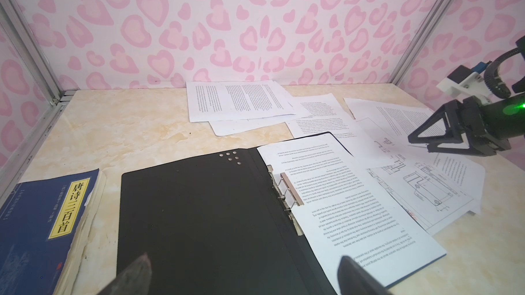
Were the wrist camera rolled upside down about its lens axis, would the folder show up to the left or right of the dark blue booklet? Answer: left
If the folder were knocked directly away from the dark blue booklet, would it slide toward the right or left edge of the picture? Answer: right
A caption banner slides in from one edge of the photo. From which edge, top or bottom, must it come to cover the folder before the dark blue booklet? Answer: top
